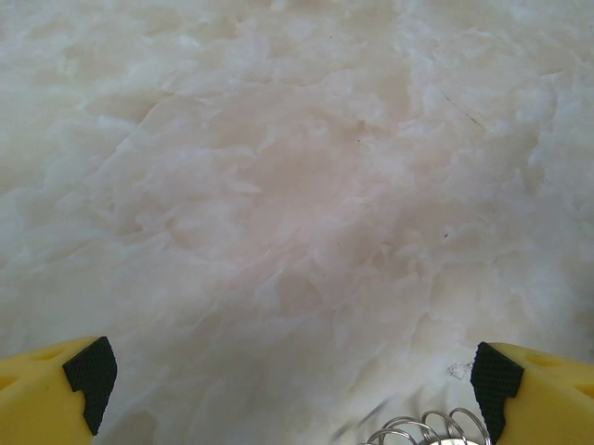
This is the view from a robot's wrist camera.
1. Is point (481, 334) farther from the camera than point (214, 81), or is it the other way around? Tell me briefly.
Point (214, 81), by depth.
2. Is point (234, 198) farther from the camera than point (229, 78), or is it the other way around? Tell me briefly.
Point (229, 78), by depth.
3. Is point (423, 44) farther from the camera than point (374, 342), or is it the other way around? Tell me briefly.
Point (423, 44), by depth.
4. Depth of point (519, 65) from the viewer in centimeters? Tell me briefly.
Approximately 27.5 centimetres.
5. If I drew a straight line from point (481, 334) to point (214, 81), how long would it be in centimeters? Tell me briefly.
Best guess: 22.5 centimetres.
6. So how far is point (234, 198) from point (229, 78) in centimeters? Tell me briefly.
About 9.5 centimetres apart.
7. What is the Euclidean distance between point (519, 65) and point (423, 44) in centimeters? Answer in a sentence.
It comes to 7.4 centimetres.
